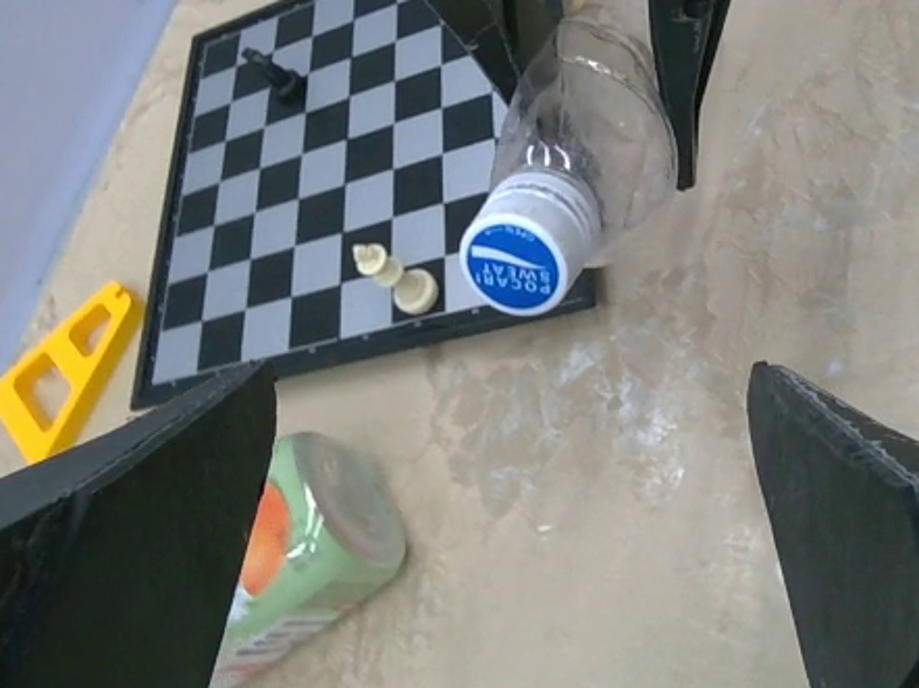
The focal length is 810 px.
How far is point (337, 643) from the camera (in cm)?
41.9
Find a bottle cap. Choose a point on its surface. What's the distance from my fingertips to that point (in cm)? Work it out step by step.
Where the fingertips would meet: at (509, 385), depth: about 14.8 cm
Bottle cap: at (533, 235), depth: about 19.6 cm
Forward = object depth - fingertip depth = 19.6 - 14.8 = 4.8 cm
Right of the fingertips: about 0.3 cm
Down from the fingertips: about -2.8 cm
Total distance = sqrt(forward^2 + right^2 + down^2) = sqrt(4.8^2 + 0.3^2 + (-2.8)^2) = 5.6 cm
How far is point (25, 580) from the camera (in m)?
0.08
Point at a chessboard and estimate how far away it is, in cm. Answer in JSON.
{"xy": [377, 152], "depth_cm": 52.4}
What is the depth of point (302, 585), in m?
0.36
